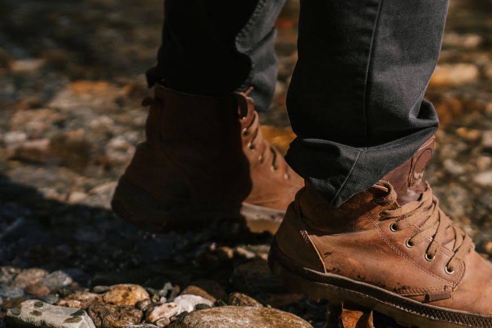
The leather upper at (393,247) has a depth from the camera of 900 mm.
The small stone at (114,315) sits 915 mm from the camera.
